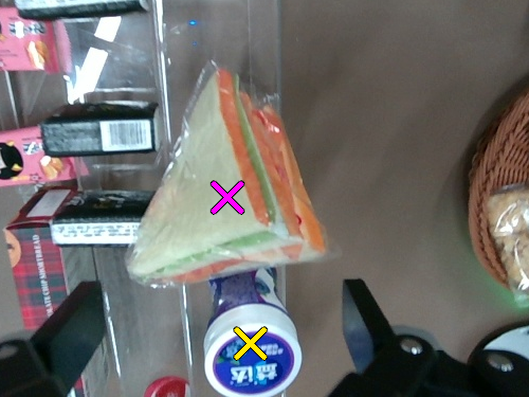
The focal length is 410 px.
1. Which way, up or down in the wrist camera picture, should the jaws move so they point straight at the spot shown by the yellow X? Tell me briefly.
Shift down.
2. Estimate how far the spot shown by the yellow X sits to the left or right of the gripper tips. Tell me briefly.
It's 0.008 m to the right.
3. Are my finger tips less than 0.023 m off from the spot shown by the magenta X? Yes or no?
No.
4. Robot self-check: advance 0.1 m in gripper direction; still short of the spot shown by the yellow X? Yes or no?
No.
